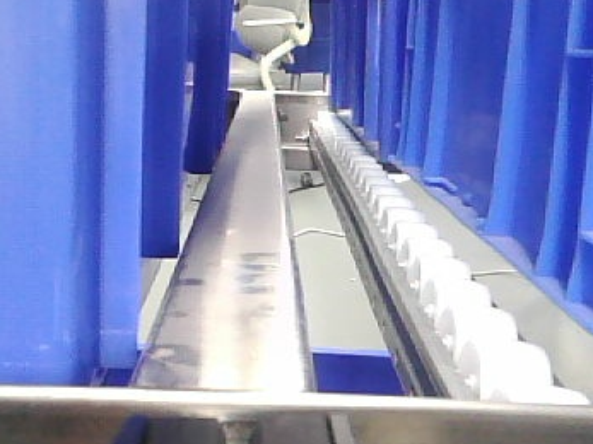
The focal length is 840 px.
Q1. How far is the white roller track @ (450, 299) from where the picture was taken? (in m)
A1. Estimated at 0.38 metres.

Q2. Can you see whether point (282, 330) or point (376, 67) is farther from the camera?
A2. Probably point (376, 67).

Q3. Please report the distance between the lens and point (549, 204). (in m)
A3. The camera is 0.30 metres from point (549, 204).

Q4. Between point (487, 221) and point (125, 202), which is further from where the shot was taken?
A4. Point (487, 221) is the more distant one.

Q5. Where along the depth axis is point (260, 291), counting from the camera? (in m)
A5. Its depth is about 0.28 metres.

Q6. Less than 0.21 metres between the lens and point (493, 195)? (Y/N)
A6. N

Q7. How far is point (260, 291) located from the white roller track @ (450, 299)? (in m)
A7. My estimate is 0.13 metres.

